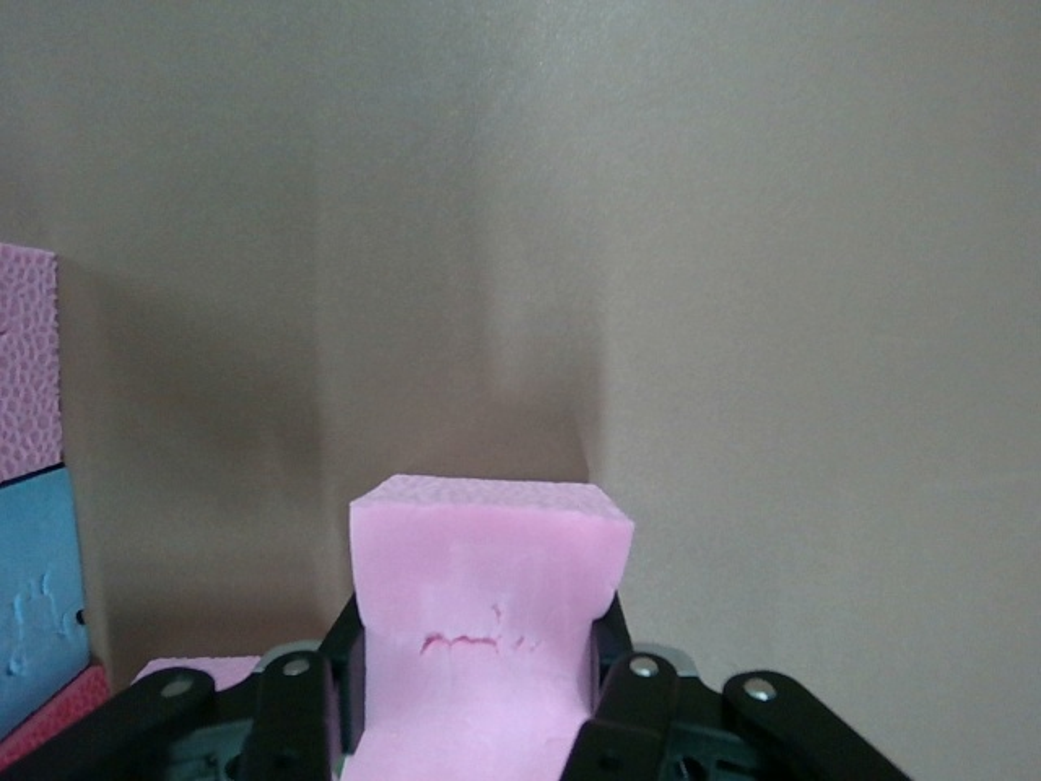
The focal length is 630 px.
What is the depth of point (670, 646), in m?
0.201
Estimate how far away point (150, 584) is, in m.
0.185
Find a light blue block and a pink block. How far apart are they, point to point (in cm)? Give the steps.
Light blue block: pixel (44, 651), depth ≈ 16.7 cm
Pink block: pixel (30, 415), depth ≈ 16.5 cm
Offset across the image ≈ 6.3 cm
Depth offset = 16.7 - 16.5 = 0.2 cm
Total distance = √(offset across the image² + depth offset²) = √(6.3² + 0.2²) = 6.3 cm
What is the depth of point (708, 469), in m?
0.197
